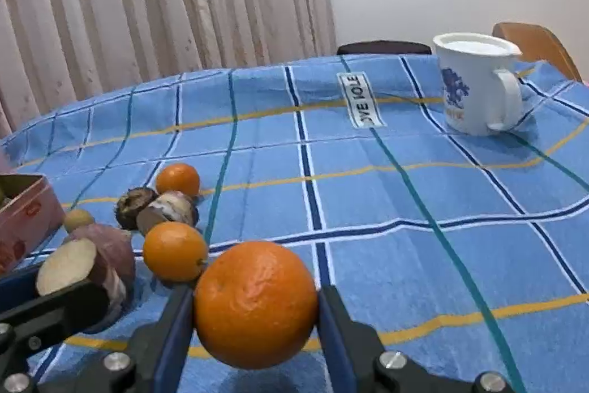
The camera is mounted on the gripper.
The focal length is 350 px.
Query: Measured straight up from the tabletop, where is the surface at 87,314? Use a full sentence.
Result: Measured up from the tabletop, the surface at 87,314 is at 4.7 cm.
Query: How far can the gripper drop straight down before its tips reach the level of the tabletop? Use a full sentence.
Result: The tool tip's height over the tabletop is 3.5 cm.
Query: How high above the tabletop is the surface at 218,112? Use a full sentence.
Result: Measured up from the tabletop, the surface at 218,112 is at 1.7 cm.
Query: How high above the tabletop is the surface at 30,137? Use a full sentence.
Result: Relative to the tabletop, the height of the surface at 30,137 is 3.3 cm.
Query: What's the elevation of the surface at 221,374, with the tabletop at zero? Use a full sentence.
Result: The surface at 221,374 is 0.0 cm above the tabletop.
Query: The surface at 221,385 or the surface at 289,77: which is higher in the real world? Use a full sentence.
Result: Of the surface at 221,385 and the surface at 289,77, the surface at 289,77 is higher.
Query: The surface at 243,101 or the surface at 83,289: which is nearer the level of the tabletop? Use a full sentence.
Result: The one that's lower is the surface at 243,101.
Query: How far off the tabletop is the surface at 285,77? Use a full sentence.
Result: Measured up from the tabletop, the surface at 285,77 is at 4.6 cm.
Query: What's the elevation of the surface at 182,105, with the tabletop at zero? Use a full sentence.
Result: Relative to the tabletop, the height of the surface at 182,105 is 3.0 cm.
